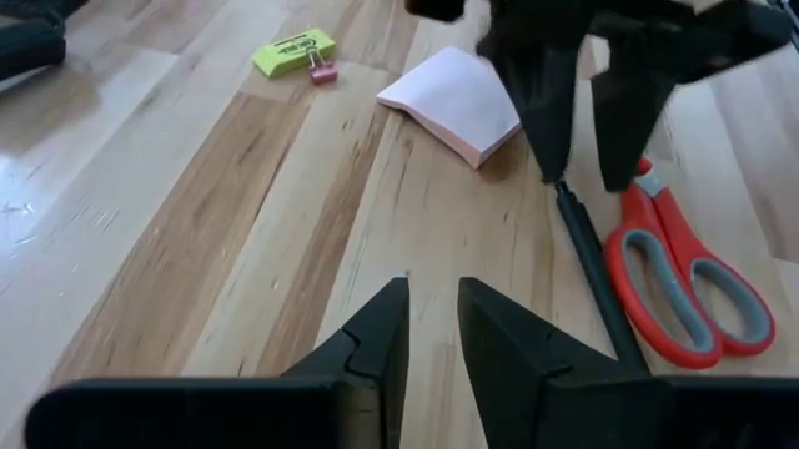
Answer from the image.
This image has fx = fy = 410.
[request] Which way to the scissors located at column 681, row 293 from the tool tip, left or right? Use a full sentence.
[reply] With respect to the fingers, the scissors located at column 681, row 293 is located on the right.
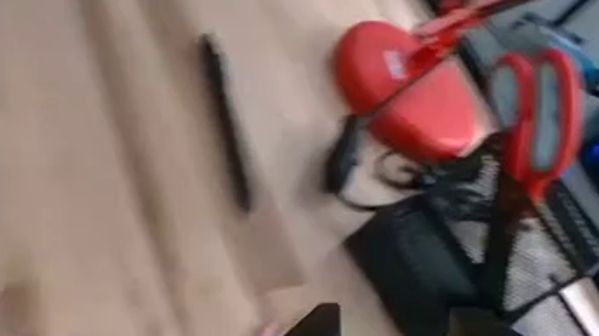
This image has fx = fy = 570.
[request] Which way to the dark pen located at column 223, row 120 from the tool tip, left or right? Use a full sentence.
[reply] With respect to the fingers, the dark pen located at column 223, row 120 is located on the left.
